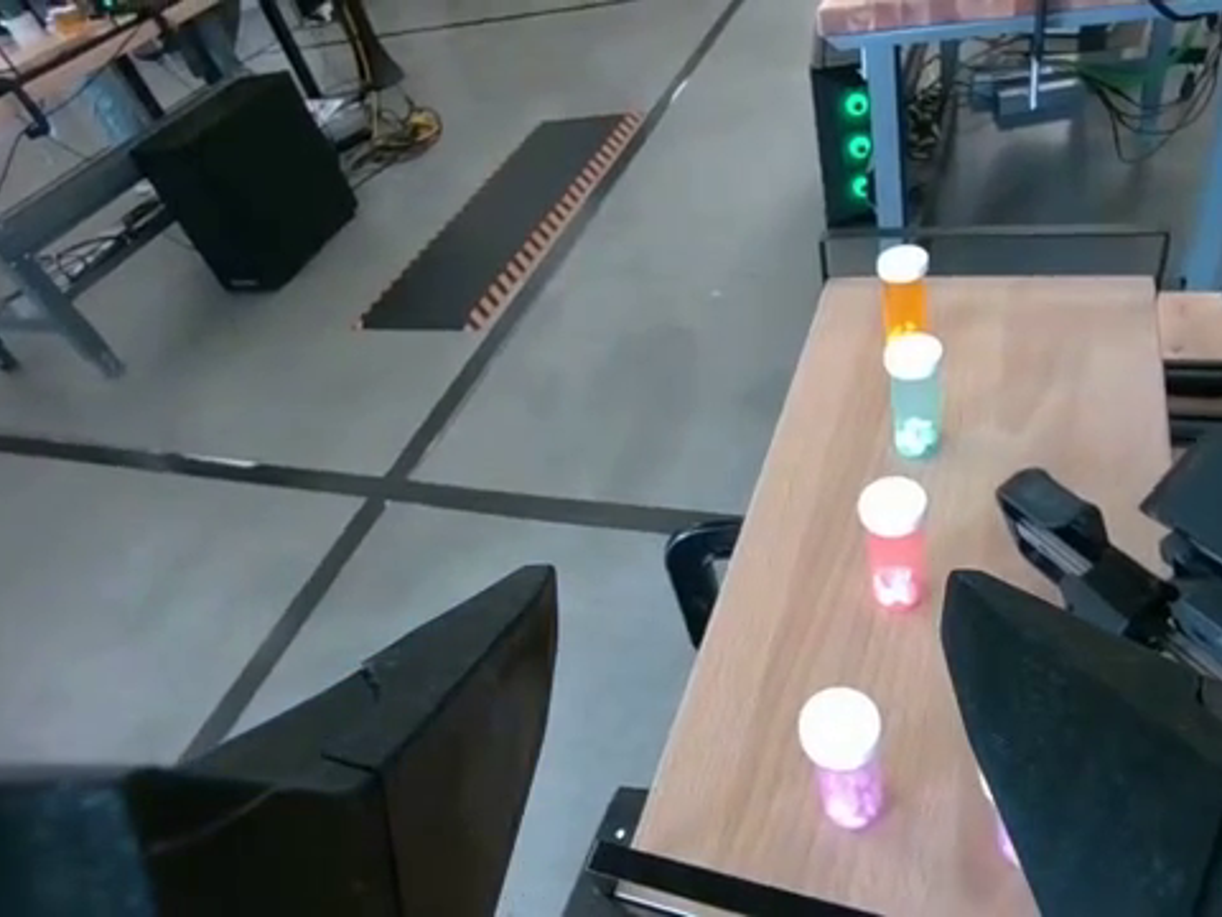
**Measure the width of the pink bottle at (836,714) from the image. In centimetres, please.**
2.1 centimeters

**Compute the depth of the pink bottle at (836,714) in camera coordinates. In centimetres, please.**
27.3 centimeters

